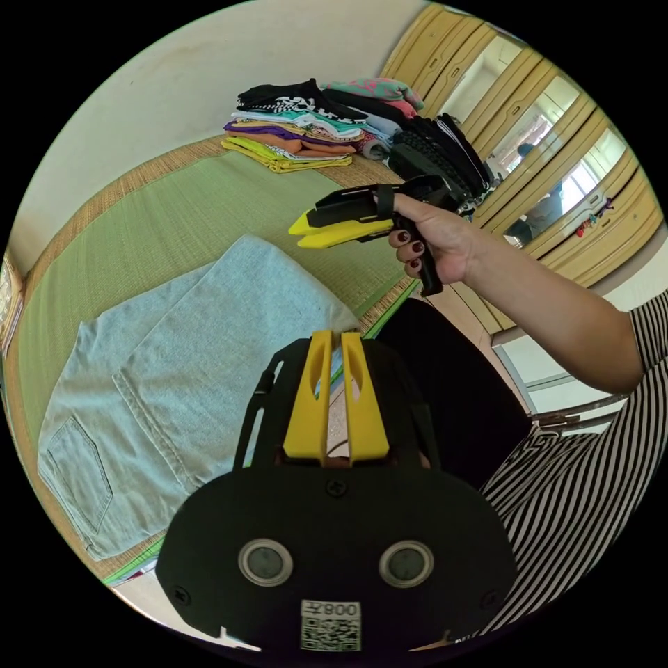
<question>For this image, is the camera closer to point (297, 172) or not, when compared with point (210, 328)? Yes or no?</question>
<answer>No</answer>
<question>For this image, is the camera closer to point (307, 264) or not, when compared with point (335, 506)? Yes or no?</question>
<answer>No</answer>
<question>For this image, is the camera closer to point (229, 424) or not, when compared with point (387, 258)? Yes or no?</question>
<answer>Yes</answer>
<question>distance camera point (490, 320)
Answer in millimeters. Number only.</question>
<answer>1478</answer>
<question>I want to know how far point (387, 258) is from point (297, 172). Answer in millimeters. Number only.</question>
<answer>452</answer>
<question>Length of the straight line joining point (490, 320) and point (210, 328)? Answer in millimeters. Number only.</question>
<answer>2025</answer>
